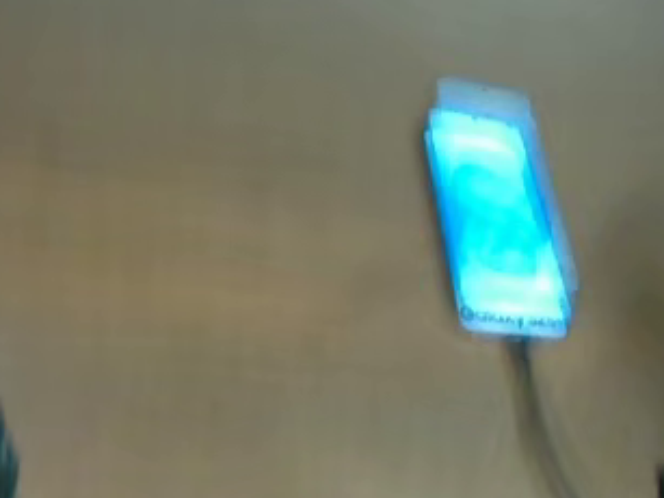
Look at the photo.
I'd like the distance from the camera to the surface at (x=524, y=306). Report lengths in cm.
Roughly 41.3 cm from the viewpoint.
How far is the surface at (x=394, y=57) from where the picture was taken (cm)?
Close to 50.4 cm.
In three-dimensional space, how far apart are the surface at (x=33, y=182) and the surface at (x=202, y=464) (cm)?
Around 16.2 cm.
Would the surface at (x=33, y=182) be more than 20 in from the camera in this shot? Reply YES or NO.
NO
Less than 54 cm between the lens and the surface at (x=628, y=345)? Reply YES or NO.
YES
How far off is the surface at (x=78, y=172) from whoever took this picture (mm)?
Roughly 362 mm.
